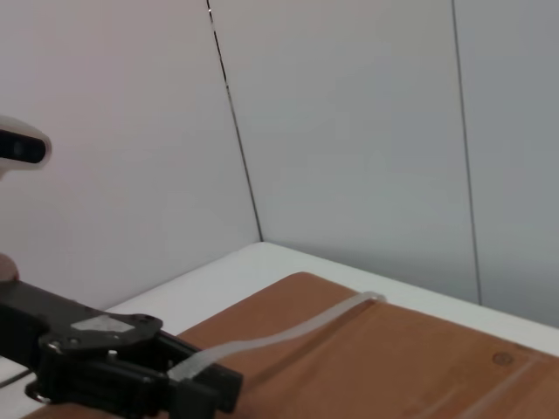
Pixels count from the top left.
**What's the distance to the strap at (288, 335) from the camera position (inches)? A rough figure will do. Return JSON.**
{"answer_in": 14}

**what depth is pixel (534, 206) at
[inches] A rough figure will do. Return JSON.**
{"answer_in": 23}

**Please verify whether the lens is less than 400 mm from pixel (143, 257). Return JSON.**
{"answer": false}

